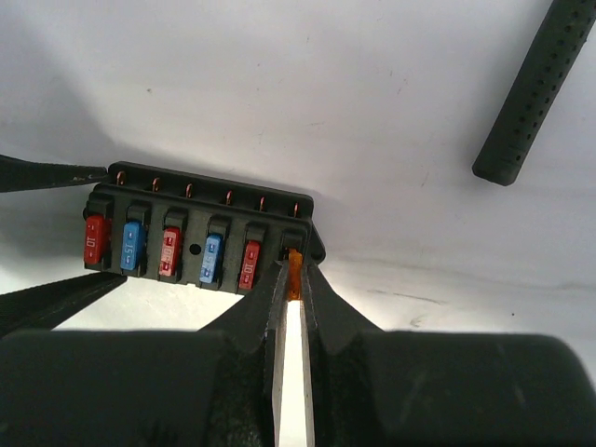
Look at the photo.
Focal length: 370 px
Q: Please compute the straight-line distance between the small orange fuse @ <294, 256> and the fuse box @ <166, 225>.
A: roughly 5.5 centimeters
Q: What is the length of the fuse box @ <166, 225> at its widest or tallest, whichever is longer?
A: roughly 10.3 centimeters
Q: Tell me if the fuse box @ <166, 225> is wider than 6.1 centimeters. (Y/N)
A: N
